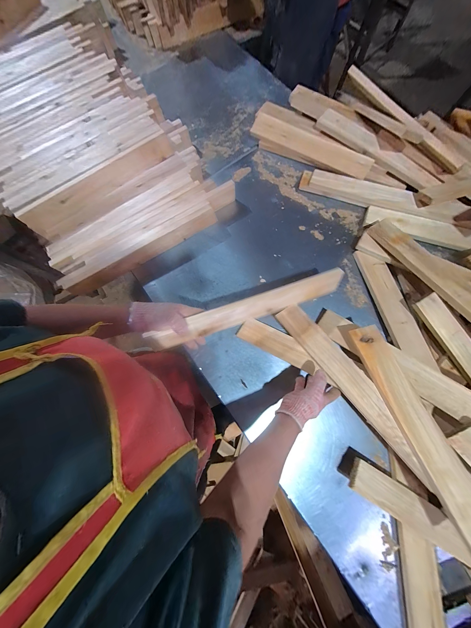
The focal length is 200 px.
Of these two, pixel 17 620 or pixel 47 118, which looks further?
pixel 47 118

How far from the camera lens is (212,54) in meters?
0.92

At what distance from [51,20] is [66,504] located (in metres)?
1.46

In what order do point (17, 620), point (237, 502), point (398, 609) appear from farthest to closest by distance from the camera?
point (398, 609), point (237, 502), point (17, 620)

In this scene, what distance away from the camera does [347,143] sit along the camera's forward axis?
0.69 m

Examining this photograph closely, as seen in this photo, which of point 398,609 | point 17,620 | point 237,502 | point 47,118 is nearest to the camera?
point 17,620

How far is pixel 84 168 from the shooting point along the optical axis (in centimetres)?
60.2

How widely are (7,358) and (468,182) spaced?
1.06m

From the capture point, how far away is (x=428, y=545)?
1.563 ft

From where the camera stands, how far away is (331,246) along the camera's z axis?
0.66 metres

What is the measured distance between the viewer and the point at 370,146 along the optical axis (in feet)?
2.24

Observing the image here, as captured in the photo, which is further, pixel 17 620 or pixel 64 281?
pixel 64 281

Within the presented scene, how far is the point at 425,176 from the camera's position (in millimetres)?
656

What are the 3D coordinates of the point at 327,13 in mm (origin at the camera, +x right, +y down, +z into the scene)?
(310, -1011, 682)

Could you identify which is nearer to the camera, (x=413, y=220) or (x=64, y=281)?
(x=64, y=281)

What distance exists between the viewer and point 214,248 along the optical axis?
0.68 meters

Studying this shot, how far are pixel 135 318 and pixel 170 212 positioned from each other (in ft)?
1.24

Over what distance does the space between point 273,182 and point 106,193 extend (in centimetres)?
55.9

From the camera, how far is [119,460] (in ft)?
0.61

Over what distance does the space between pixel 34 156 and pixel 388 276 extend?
3.698ft

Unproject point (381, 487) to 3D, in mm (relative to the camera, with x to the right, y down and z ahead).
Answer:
(336, 401, 467)

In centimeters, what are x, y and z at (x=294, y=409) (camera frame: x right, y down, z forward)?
(12.7, 20.5, 43.4)

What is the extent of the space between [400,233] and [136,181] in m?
0.83
